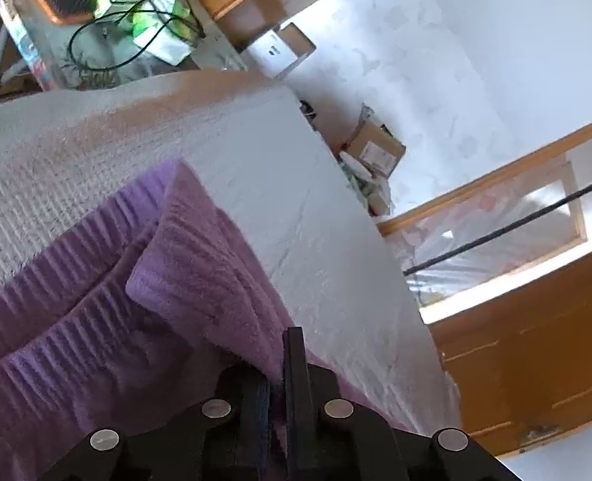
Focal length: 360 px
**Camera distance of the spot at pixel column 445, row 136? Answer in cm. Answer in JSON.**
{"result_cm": 135.8}

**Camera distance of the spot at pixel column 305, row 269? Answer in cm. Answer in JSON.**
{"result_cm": 34.1}

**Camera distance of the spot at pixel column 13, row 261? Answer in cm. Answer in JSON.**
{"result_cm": 11.7}

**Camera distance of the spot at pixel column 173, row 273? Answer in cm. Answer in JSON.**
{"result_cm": 11.7}

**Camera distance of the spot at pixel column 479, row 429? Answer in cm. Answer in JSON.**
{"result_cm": 123.9}

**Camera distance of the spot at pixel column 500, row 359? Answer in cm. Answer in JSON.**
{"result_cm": 150.2}

